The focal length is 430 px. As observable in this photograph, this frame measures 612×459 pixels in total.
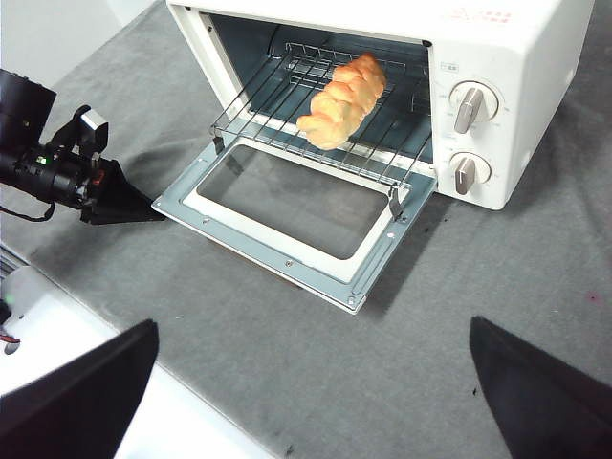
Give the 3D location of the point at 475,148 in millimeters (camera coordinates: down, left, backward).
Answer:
(-67, -136, -362)

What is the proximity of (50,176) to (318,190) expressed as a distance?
0.952 feet

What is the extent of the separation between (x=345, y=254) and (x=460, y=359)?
152 millimetres

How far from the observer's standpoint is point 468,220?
0.45 m

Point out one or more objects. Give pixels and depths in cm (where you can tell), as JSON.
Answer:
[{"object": "knobs", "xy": [466, 104], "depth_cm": 31.5}, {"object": "oven", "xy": [516, 86], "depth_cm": 29.8}, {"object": "rack", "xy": [288, 106]}]

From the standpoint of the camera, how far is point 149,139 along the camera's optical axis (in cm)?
65.8

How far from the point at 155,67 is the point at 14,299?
1.488 ft

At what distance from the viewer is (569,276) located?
388 mm

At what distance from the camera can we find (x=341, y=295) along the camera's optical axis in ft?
1.26

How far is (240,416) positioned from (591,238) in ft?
1.19

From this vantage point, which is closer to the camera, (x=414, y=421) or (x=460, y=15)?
(x=460, y=15)

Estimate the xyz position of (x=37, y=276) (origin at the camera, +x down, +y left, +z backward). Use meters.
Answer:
(0.062, 0.351, -0.551)

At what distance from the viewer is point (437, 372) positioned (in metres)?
0.37

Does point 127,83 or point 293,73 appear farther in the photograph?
point 127,83

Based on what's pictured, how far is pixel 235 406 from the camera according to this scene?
39.5 cm

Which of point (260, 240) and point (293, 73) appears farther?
point (293, 73)

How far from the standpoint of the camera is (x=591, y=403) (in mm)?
77

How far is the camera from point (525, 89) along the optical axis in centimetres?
30.4
